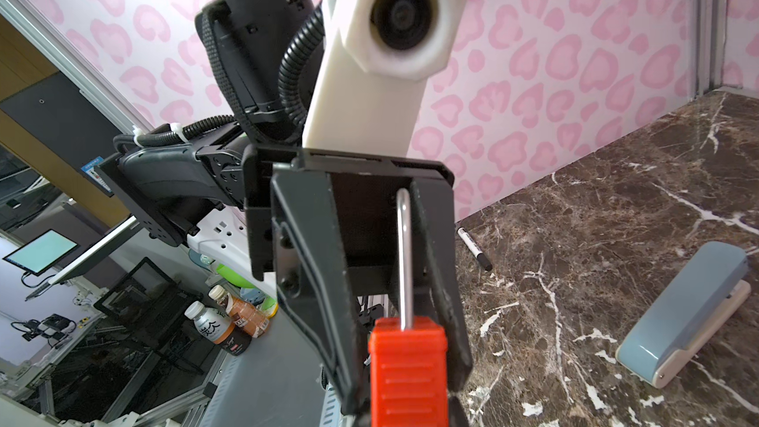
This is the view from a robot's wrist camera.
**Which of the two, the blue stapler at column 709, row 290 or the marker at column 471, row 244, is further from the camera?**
The marker is further away.

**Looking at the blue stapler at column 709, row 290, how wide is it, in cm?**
7cm, roughly.

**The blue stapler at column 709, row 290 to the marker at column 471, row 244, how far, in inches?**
Just about 14in.

